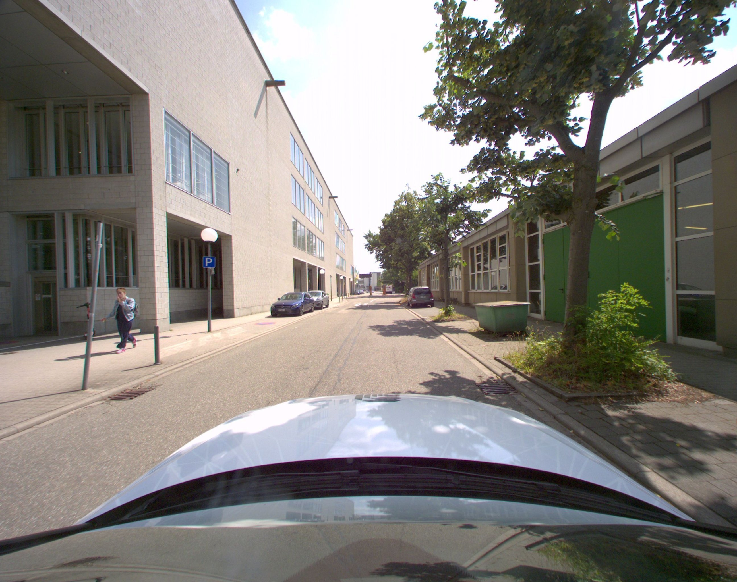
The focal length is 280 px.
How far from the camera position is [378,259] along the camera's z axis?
66.4 meters

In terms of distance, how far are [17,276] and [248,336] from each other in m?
9.54

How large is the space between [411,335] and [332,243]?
4369cm

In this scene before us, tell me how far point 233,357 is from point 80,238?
9853mm

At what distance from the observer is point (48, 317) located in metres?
11.4

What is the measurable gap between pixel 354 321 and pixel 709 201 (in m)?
11.1

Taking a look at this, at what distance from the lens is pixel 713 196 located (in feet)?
16.3

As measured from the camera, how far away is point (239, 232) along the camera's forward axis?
17.0m

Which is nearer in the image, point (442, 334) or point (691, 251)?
point (691, 251)

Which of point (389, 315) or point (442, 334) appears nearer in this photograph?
point (442, 334)

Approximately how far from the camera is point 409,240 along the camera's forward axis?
25.7 m

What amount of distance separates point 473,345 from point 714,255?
4.62m

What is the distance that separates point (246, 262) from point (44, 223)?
27.5ft

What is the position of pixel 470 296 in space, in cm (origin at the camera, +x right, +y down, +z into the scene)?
(685, 53, 1949)

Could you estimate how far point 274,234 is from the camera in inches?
889

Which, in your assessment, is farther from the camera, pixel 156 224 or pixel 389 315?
pixel 389 315

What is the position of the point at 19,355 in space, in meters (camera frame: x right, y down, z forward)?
(-9.26, 1.72, 7.21)

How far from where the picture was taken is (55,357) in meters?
6.85

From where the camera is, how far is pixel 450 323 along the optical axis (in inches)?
432

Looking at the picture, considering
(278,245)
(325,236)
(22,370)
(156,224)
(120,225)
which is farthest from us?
(325,236)

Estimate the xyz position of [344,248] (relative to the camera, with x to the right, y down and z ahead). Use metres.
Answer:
(-7.17, -10.03, 68.32)

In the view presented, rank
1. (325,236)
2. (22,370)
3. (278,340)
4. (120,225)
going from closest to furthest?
(22,370), (278,340), (120,225), (325,236)

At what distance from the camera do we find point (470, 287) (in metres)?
19.9
